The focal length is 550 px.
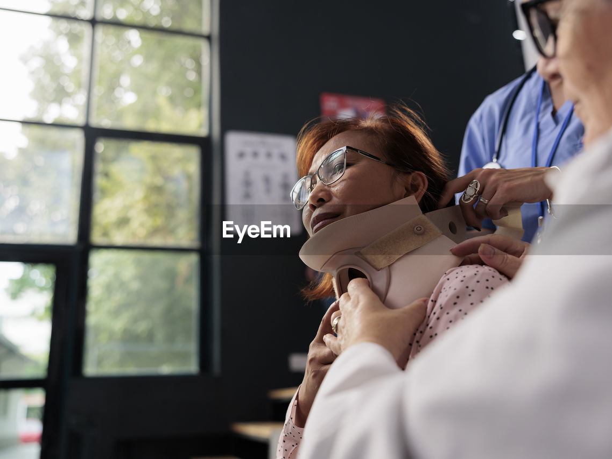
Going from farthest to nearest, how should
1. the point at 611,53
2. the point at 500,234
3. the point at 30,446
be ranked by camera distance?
the point at 30,446, the point at 500,234, the point at 611,53

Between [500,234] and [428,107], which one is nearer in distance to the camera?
[500,234]

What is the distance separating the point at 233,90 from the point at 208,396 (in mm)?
1942

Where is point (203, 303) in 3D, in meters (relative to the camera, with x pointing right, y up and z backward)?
(-0.65, -0.46, -3.48)

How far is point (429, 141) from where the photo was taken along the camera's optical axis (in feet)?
4.30

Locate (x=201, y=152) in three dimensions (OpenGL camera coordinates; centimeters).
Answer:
(-70, 52, -369)

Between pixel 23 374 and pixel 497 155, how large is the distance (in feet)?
9.21

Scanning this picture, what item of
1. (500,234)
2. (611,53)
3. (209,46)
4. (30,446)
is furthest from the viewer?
(209,46)

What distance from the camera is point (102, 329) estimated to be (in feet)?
10.7

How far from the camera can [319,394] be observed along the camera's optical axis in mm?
559

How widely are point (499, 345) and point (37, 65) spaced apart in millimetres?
3832

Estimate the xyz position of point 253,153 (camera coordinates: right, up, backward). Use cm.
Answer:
(-34, 49, -357)

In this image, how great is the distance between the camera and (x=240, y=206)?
11.5 ft

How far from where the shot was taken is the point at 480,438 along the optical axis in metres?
0.38

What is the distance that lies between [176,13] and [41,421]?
2.76 meters

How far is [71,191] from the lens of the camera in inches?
134

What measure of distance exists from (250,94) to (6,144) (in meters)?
1.52

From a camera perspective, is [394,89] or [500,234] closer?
[500,234]

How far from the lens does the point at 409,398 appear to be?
0.43m

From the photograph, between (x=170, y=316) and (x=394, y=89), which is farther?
(x=394, y=89)

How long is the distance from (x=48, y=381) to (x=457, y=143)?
3.16 meters

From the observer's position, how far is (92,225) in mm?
3374

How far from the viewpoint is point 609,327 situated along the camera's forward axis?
14.1 inches
